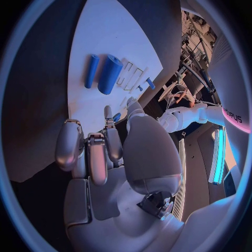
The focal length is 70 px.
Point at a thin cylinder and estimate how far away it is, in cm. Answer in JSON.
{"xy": [91, 71], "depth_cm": 9.5}
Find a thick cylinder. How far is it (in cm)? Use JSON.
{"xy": [109, 73], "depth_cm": 11.2}
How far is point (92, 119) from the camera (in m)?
0.244
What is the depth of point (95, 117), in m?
0.251
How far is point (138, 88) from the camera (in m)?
0.284
